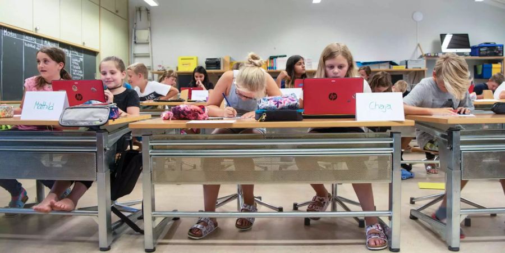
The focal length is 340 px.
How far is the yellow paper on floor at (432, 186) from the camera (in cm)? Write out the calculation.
Endpoints: (417, 185), (444, 186)
Real size ≈ 22.6 cm
Apparent size = √((444 − 417)² + (186 − 185)²) = 27 px
Depth = focal length × real size ÷ apparent size = 340 × 22.6 ÷ 27 = 284.6 cm
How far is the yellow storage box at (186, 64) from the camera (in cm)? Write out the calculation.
Endpoints: (177, 63), (198, 63)
Real size ≈ 38.4 cm
Apparent size = 198 − 177 = 21 px
Depth = focal length × real size ÷ apparent size = 340 × 38.4 ÷ 21 = 621.7 cm
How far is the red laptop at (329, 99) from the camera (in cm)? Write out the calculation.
Endpoints: (302, 92), (363, 91)
Real size ≈ 27.4 cm
Apparent size = √((363 − 302)² + (92 − 91)²) = 61 px
Depth = focal length × real size ÷ apparent size = 340 × 27.4 ÷ 61 = 152.7 cm
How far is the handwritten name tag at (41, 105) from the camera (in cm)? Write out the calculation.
Endpoints: (22, 105), (69, 105)
Real size ≈ 21.3 cm
Apparent size = 69 − 22 = 47 px
Depth = focal length × real size ÷ apparent size = 340 × 21.3 ÷ 47 = 154.1 cm
